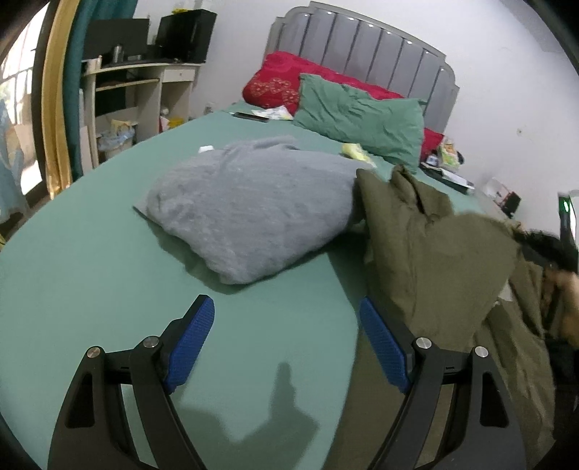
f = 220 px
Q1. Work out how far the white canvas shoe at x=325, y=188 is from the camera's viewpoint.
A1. I'd need a view that shows the white canvas shoe, and this one doesn't.

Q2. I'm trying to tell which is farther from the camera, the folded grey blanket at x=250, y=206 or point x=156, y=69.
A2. Point x=156, y=69.

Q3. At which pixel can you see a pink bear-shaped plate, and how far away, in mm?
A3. I can't answer that: there isn't a pink bear-shaped plate in the photo.

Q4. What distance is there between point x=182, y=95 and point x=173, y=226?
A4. Approx. 1583 millimeters.

